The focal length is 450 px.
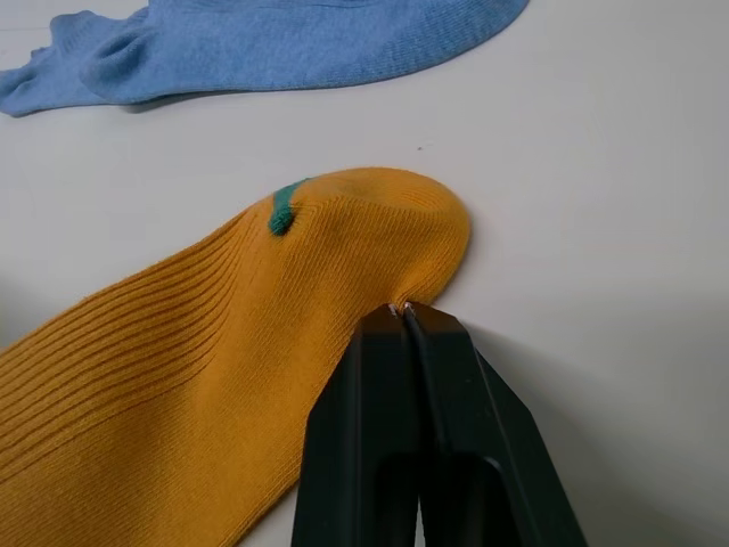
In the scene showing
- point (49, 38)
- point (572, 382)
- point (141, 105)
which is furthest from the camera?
point (49, 38)

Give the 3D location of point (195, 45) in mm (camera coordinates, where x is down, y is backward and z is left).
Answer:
(-104, -202, 77)

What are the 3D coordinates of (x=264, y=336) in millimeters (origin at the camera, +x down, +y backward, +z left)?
(15, -103, 23)

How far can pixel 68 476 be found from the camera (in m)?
0.099

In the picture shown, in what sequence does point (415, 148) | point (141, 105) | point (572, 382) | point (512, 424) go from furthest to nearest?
point (141, 105)
point (415, 148)
point (572, 382)
point (512, 424)

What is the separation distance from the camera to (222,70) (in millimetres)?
194

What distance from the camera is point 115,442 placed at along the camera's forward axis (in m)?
0.102

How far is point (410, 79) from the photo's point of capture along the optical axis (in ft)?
0.493

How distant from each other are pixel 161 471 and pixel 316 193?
0.073 m

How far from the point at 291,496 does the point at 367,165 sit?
0.092 m

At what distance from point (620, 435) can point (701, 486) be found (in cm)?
1.3

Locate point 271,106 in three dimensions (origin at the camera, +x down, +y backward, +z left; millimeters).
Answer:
(-65, -175, 36)

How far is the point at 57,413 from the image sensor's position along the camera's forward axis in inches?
4.03

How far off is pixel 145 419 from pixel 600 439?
98mm

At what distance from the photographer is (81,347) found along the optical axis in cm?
10.7

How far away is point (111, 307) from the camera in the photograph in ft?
0.365

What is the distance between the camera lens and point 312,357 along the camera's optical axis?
0.098 m

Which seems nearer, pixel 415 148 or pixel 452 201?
pixel 452 201

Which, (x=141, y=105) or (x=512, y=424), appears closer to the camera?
(x=512, y=424)

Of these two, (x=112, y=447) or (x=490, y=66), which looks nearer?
(x=112, y=447)

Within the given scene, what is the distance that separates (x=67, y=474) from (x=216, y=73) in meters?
0.163

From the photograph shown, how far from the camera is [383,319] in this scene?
0.288 feet

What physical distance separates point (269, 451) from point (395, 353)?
41 mm
